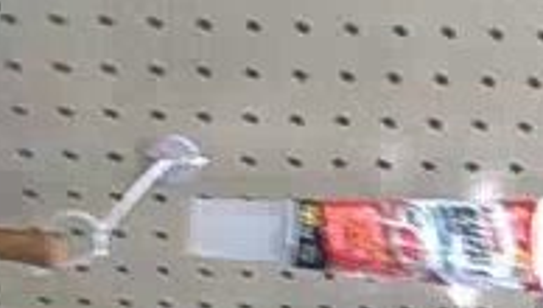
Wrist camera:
[request] What's the distance to the point at x=107, y=211 from the camera position? In m, please.
[reply] 0.409m
[request] What's the distance to the point at x=508, y=77 from the camera position? In m, please.
[reply] 0.379m
[request] What's the distance to the point at x=202, y=233 from the camera position? In m, please.
[reply] 0.313m
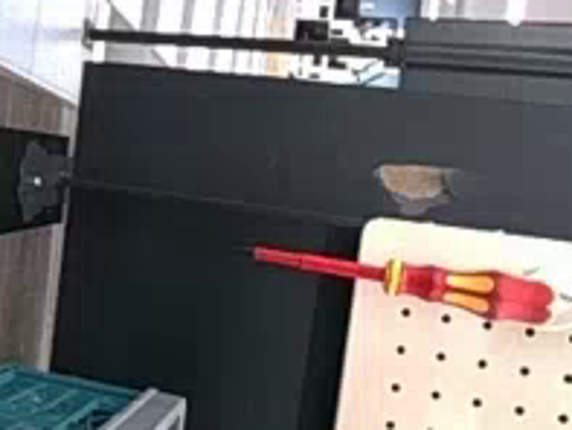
[request] What's the distance to the point at x=445, y=414 from the camera position? In m, please.
[reply] 0.510m
[request] What's the distance to the point at x=393, y=222 from the camera position? In m, please.
[reply] 0.505m
[request] What's the distance to the point at x=329, y=21 from the camera position? In m, please.
[reply] 5.063m
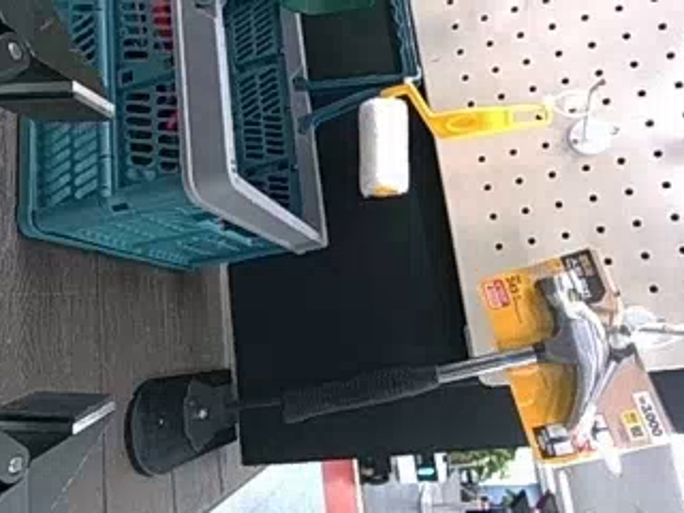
[request] What's the distance to the point at x=627, y=268 from the camera position? In m, please.
[reply] 0.417m
[request] What's the distance to the point at x=576, y=259 from the camera position? In m, please.
[reply] 0.350m
[request] What's the distance to the point at x=137, y=343 from the camera position? In m, please.
[reply] 0.373m
